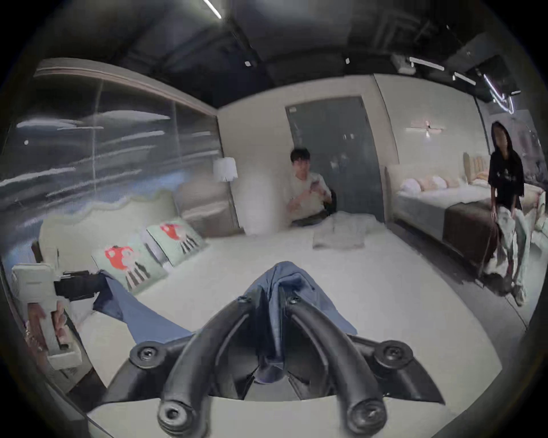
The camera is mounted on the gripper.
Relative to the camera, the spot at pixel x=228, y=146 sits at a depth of 2922 millimetres.
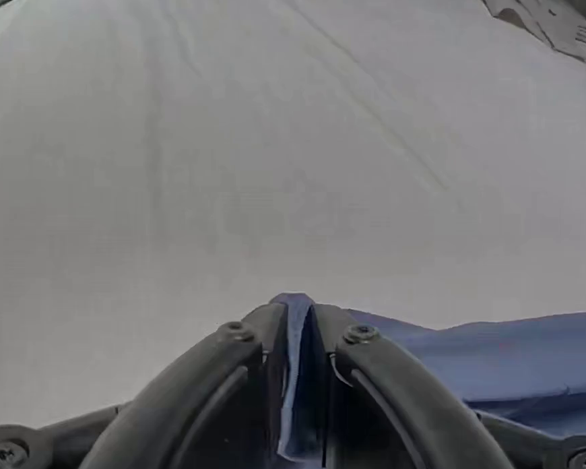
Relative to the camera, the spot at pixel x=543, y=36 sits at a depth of 687 millimetres.
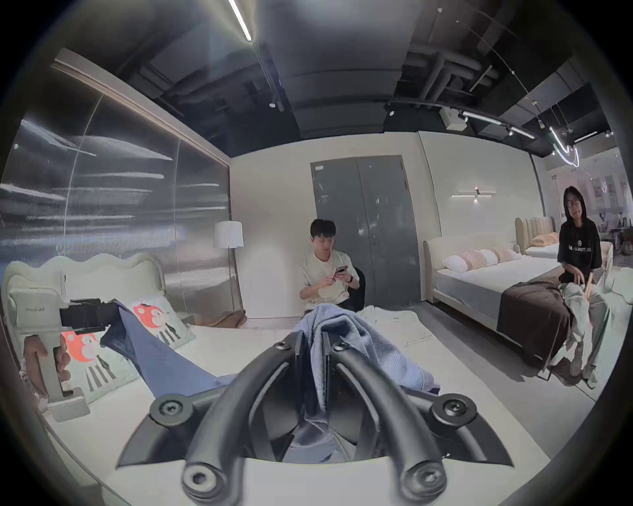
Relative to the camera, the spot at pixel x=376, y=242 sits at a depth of 2614 millimetres.
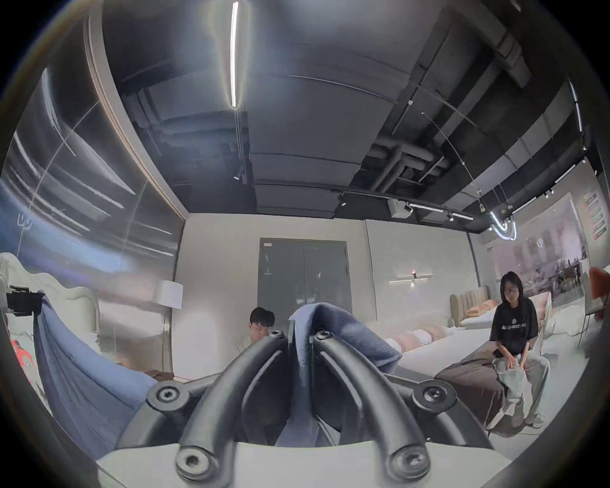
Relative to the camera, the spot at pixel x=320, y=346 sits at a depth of 78 millimetres.
